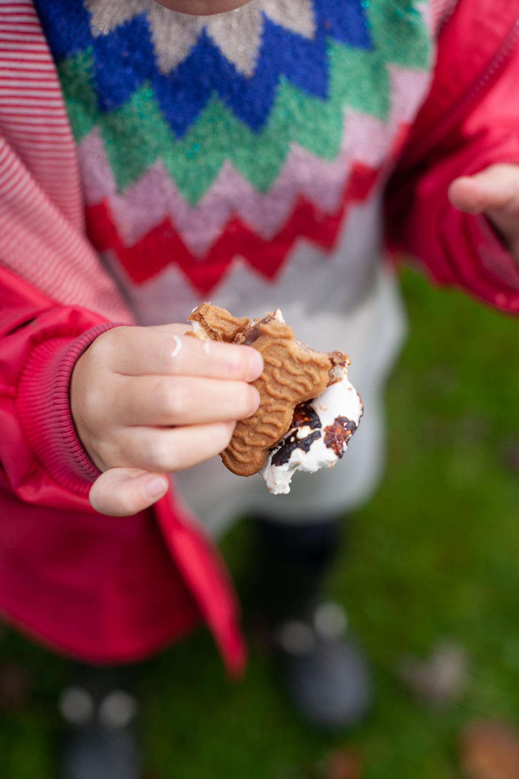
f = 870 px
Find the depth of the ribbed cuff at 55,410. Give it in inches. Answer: 13.7 inches.
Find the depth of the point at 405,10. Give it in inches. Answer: 14.8 inches.
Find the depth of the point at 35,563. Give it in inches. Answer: 17.6 inches.
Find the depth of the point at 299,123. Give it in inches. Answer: 15.1 inches.
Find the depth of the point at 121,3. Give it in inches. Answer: 13.7 inches.
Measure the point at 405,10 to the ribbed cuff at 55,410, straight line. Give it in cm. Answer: 22.6 centimetres.
